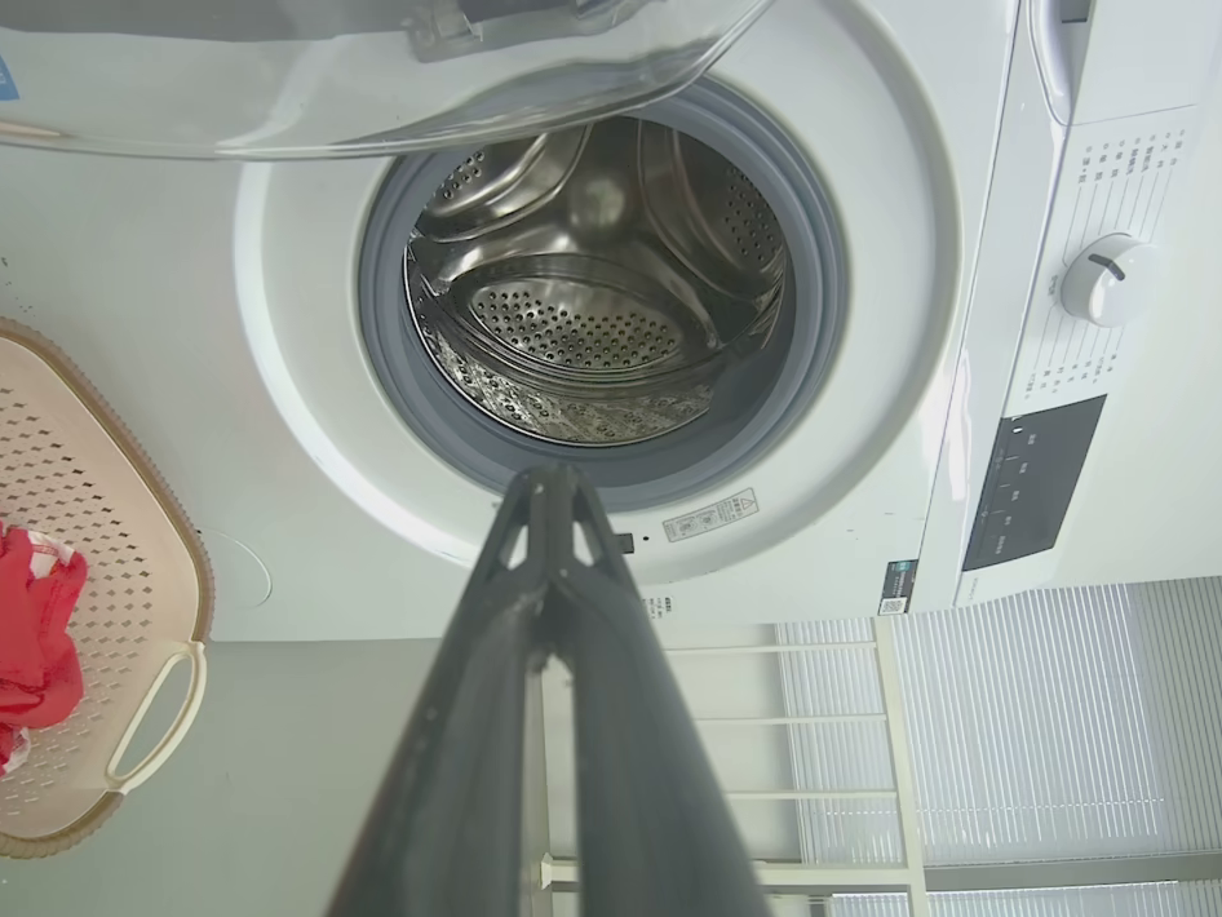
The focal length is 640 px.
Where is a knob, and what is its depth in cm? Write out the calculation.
Pixel: (1102, 277)
Opposite edges: (1092, 324), (1127, 233)
Apparent span = √((1127 - 1092)² + (324 - 233)²) = 97 px
Real span ≈ 5.9 cm
Depth = focal length × real span / apparent span = 640 × 5.9 / 97 = 38.9 cm
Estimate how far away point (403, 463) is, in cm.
54.1
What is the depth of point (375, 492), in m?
0.56
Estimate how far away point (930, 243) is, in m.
0.41
